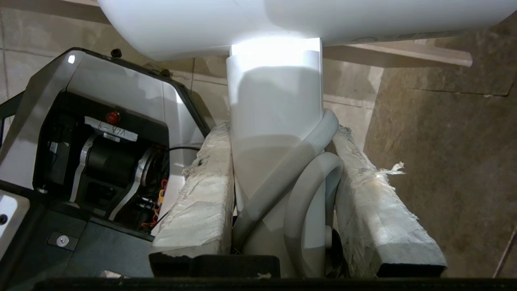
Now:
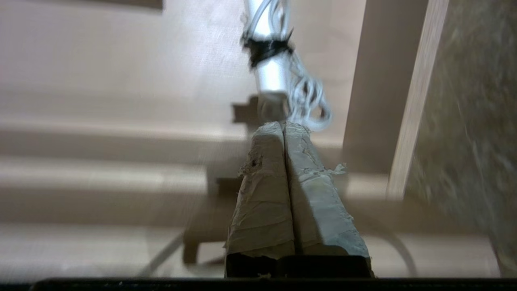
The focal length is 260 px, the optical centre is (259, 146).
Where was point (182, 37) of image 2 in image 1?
out of view
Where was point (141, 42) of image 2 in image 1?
out of view
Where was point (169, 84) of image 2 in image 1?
out of view
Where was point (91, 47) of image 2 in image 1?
out of view
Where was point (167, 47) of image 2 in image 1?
out of view
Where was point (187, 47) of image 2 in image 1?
out of view
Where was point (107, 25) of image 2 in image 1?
out of view
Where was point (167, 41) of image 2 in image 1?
out of view
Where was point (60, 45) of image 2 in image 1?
out of view
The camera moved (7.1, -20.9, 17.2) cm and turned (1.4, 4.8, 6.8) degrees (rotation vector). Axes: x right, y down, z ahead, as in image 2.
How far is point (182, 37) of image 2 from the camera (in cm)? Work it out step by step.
Same point in image 1: out of view, so can't triangulate
Depth ≈ 29.6 cm
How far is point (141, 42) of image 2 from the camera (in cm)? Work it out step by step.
Same point in image 1: out of view, so can't triangulate
Depth ≈ 29.3 cm
